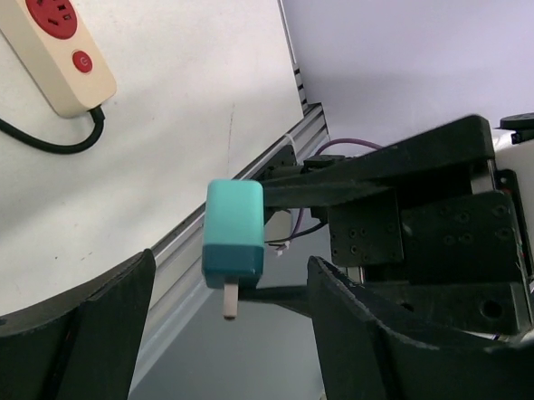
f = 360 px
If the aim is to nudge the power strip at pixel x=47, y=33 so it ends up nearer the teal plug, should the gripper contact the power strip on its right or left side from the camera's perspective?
left
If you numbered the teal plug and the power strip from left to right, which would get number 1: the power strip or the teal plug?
the power strip
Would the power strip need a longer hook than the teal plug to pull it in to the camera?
yes
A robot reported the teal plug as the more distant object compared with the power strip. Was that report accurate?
no
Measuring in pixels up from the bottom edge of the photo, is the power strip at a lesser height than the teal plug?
no
